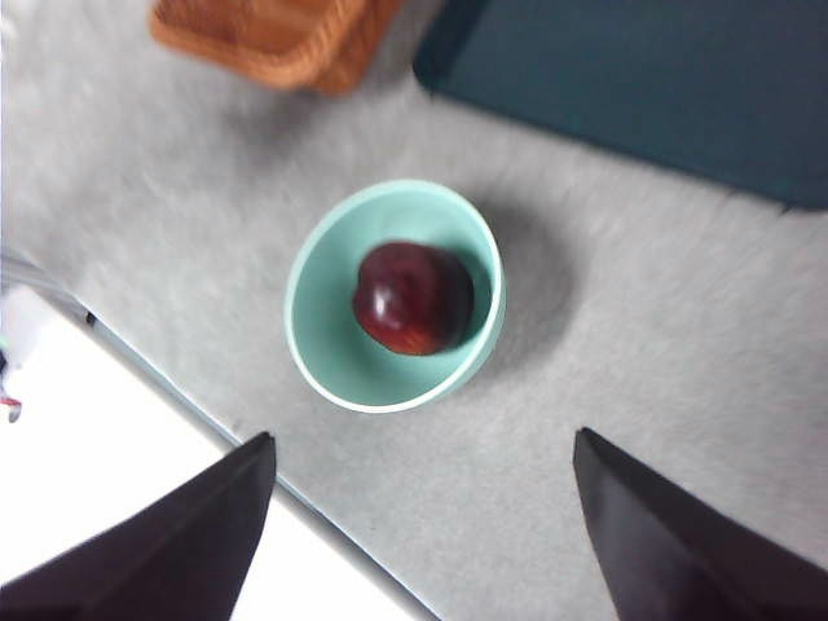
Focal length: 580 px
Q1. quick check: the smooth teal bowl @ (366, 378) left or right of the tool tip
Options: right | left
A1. left

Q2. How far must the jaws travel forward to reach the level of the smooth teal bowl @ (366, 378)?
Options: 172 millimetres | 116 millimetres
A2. 172 millimetres

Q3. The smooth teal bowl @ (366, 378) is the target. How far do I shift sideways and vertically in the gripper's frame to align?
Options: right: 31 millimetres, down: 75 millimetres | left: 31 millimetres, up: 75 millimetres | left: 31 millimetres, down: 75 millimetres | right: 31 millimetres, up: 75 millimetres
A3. left: 31 millimetres, down: 75 millimetres

